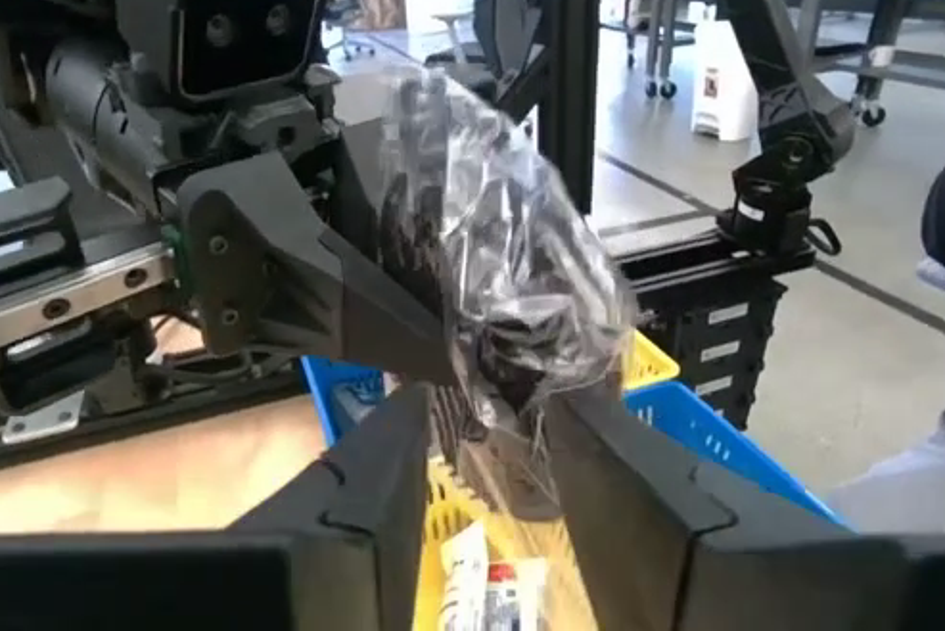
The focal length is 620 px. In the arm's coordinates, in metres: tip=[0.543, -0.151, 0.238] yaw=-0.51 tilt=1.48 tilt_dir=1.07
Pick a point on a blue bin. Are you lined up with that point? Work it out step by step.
Blue bin: pixel (666, 403)
Where the gripper would land if it went straight down: (485, 423)
Gap right in the picture: about 0.126 m
Gap up in the picture: about 0.232 m
Picture right, in the arm's axes = (cos(yaw), sin(yaw)) = (cos(-0.51), sin(-0.51)) = (0.873, -0.488)
Picture up, in the arm's axes = (-sin(yaw), cos(yaw)) = (0.488, 0.873)
Move = gap right * picture right + gap up * picture up = 0.126 * (0.873, -0.488) + 0.232 * (0.488, 0.873) = (0.223, 0.141) m
Target = tip + move = (0.543, -0.151) + (0.223, 0.141) = (0.766, -0.010) m
Distance to move = sqrt(0.223^2 + 0.141^2) = 0.264 m
Lined up (within 0.02 m)? 0.264 >= 0.02, so no
